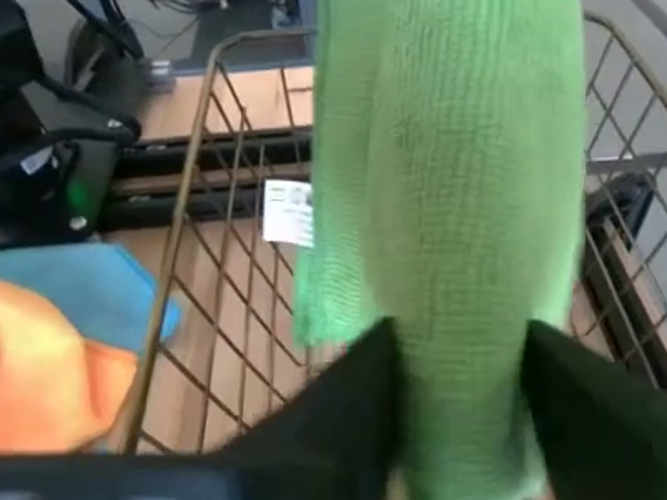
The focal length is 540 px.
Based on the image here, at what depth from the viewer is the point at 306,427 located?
0.064 metres

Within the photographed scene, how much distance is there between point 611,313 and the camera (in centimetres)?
28.8

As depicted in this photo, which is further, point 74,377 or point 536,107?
point 74,377

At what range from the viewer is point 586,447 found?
0.233 feet

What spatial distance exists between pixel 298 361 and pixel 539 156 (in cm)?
23.4

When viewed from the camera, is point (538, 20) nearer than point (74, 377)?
Yes

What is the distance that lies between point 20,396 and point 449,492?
26.3cm

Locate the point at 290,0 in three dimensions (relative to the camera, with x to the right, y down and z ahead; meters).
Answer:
(-0.137, -0.843, 1.863)

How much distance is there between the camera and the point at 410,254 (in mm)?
94

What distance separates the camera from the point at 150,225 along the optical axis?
38.8 centimetres

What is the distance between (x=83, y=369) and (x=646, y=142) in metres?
1.662

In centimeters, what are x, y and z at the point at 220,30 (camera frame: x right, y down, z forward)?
(-35.3, -70.5, 180.0)

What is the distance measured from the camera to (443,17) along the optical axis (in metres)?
0.092

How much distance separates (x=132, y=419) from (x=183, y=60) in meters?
1.698

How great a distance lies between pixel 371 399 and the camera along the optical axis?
0.260 ft

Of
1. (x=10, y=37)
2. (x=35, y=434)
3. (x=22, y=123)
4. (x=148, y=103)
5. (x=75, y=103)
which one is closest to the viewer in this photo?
(x=35, y=434)

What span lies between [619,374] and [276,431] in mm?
52

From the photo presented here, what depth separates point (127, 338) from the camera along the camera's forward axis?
31.7 centimetres

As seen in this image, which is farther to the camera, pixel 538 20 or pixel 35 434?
pixel 35 434

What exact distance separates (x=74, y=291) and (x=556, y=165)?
1.010 feet

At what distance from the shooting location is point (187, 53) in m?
1.720

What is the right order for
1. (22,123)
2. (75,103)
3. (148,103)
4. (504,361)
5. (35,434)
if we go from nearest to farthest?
(504,361)
(35,434)
(22,123)
(75,103)
(148,103)

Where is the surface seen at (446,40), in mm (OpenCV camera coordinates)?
(20, -36, 92)
